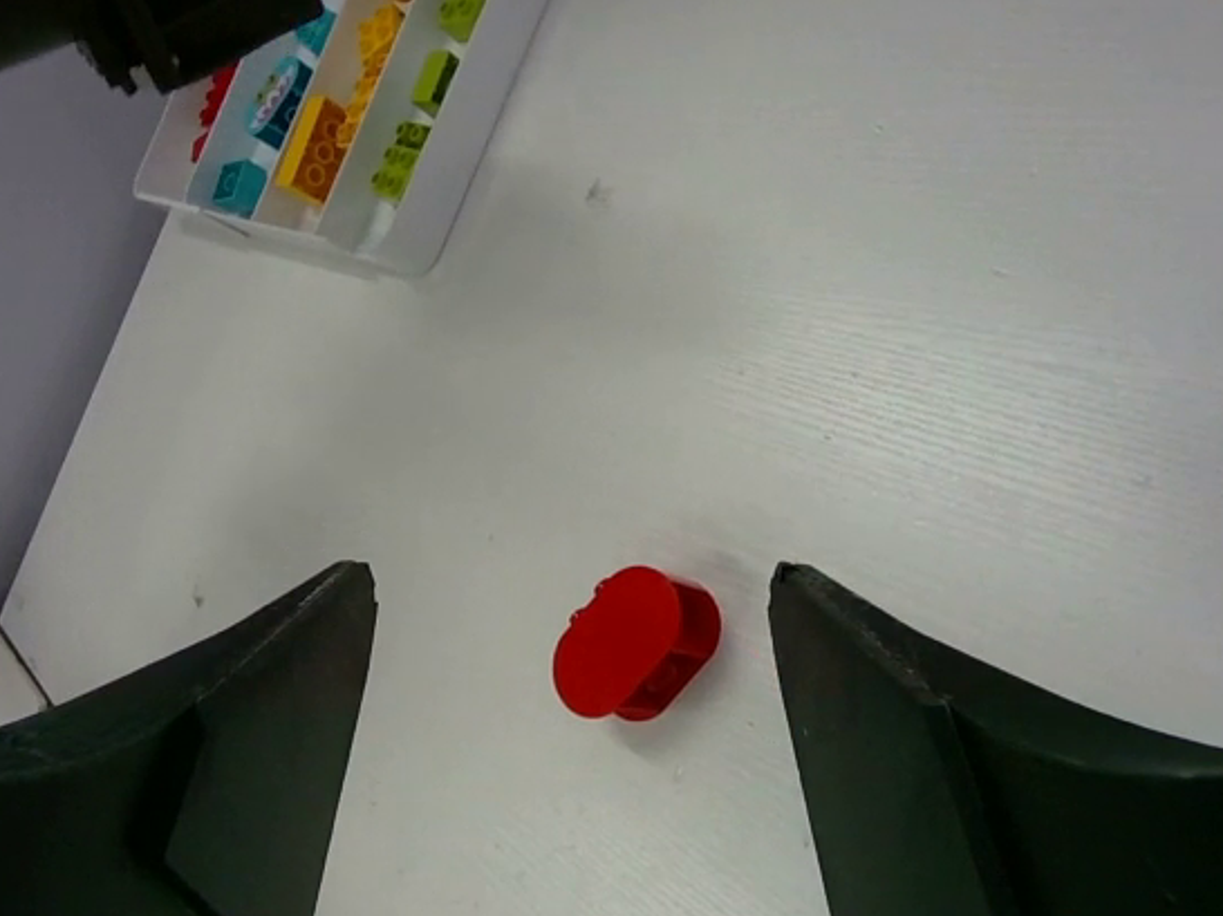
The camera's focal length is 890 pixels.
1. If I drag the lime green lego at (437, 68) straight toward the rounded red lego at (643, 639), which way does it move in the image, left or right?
Right
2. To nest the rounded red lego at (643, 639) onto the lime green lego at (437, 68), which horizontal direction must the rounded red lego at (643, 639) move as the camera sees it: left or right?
Left
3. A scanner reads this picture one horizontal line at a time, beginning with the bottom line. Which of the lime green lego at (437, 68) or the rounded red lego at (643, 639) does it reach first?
The rounded red lego
